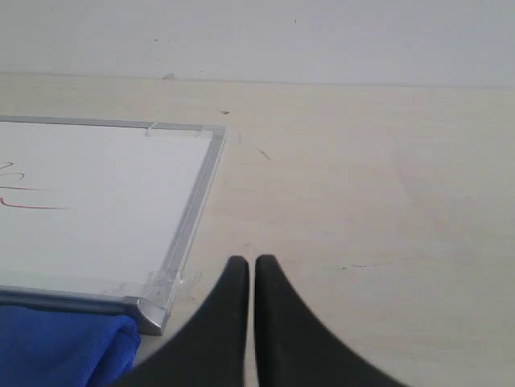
Input: Robot, how far are your fingertips from the blue cloth at 60,351? In inches, please.
Output: 7.5
